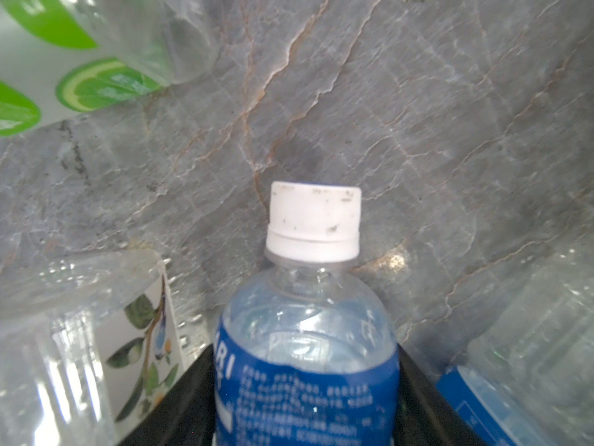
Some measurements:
How far is the surface at 28,174 from where the picture was taken? I need it in meters.
I'd estimate 0.122 meters.

Where along the depth axis is the surface at 522,157, counting from the camera? I need it in meters.
Its depth is about 0.112 meters.

Pick the farther one: the surface at 114,199 or the surface at 71,32.
The surface at 114,199.

Measure the straight-line distance from the surface at 114,199 to the bench @ 443,135. I need it in meters.
approx 0.157 meters

how about the bench @ 443,135, is it farther than 0.07 meters from the camera
Reply YES or NO.
YES

Given the surface at 63,326 and the surface at 452,173, return the one farther from the camera.
The more distant is the surface at 452,173.

Tell me the distance from the camera to the surface at 126,235. I need it in meters.
About 0.125 meters from the camera.

In the actual world, the surface at 28,174 is how far from the surface at 63,326? I need it in meters.
Estimated: 0.096 meters.

